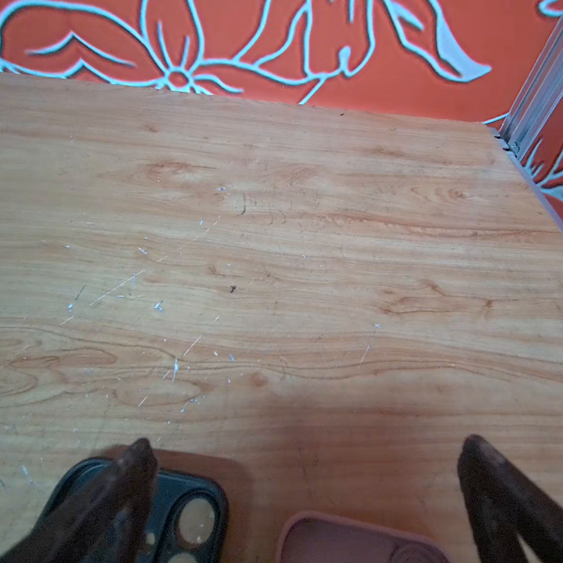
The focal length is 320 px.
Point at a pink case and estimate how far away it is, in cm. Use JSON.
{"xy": [355, 541], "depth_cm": 13.6}
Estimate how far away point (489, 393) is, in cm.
18.4
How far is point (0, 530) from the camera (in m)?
0.128
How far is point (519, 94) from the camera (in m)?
0.423
